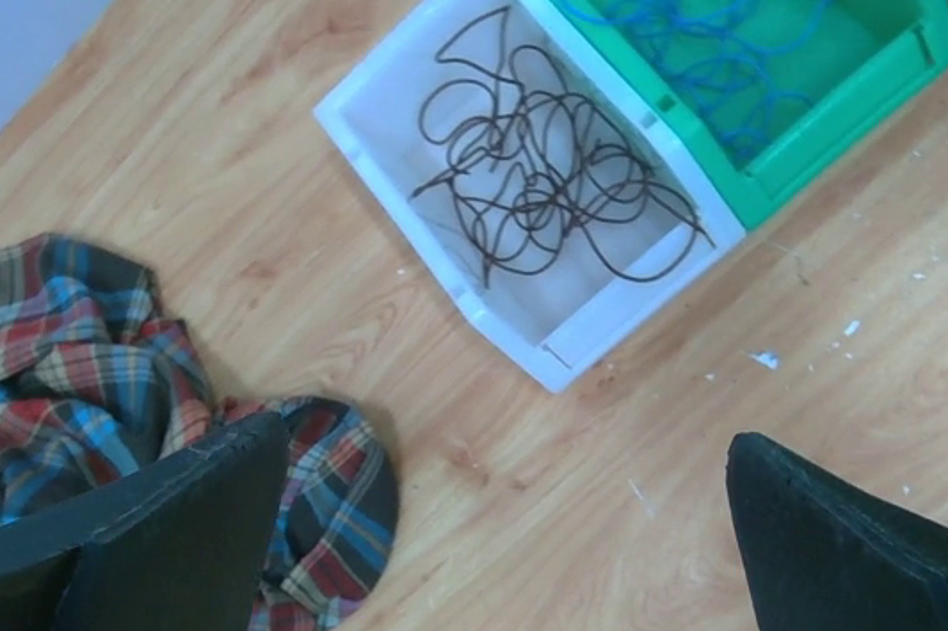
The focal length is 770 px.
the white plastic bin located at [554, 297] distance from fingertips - 26.7 cm
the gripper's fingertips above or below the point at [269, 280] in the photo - below
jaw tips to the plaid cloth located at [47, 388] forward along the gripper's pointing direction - 18.3 cm
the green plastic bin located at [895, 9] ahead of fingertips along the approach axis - 24.8 cm
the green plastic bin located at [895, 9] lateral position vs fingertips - 16.6 cm right
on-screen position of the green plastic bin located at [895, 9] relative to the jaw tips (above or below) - above
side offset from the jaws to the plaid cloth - 27.7 cm left
